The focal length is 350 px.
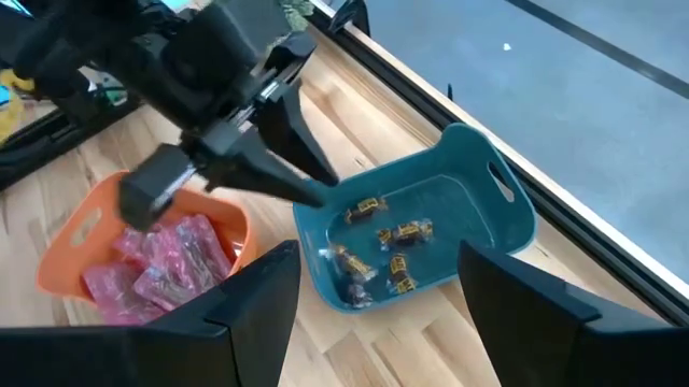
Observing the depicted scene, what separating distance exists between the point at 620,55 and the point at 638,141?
46.6 centimetres

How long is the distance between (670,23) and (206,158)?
2197mm

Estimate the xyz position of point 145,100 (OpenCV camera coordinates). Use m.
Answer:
(-0.125, -0.057, 0.211)

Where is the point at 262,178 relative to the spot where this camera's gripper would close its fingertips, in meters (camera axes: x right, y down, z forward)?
(-0.068, -0.028, 0.116)

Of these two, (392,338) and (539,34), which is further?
(539,34)

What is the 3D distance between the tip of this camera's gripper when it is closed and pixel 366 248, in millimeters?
284

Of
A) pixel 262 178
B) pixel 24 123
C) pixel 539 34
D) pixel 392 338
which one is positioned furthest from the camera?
pixel 539 34

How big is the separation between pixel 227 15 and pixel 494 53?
1.73 meters

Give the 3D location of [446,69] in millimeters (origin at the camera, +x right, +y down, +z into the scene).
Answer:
(440, -582, 1628)

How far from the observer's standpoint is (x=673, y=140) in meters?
1.32

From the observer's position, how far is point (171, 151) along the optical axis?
0.18 meters

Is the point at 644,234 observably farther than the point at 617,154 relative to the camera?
No

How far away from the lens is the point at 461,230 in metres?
0.38

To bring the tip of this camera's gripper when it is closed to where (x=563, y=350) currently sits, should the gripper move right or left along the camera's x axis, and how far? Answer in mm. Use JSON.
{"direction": "right", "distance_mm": 27}

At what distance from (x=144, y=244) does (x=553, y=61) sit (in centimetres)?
176.4

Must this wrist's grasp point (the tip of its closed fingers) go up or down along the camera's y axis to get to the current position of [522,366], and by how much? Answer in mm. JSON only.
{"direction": "down", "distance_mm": 18}

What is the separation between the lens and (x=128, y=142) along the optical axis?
0.52 meters

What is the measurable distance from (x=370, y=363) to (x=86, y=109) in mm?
528

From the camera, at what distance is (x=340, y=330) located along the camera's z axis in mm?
359

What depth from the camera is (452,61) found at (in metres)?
1.64

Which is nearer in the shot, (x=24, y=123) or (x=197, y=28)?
(x=197, y=28)

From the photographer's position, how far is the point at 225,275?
0.38 meters

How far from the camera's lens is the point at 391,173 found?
1.281ft

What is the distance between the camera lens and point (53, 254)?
1.168ft

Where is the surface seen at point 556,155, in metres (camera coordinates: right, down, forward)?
(0.794, -0.151, 1.355)

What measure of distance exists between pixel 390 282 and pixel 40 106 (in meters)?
0.64

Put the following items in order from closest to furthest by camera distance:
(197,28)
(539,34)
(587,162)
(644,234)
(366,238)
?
(197,28), (366,238), (644,234), (587,162), (539,34)
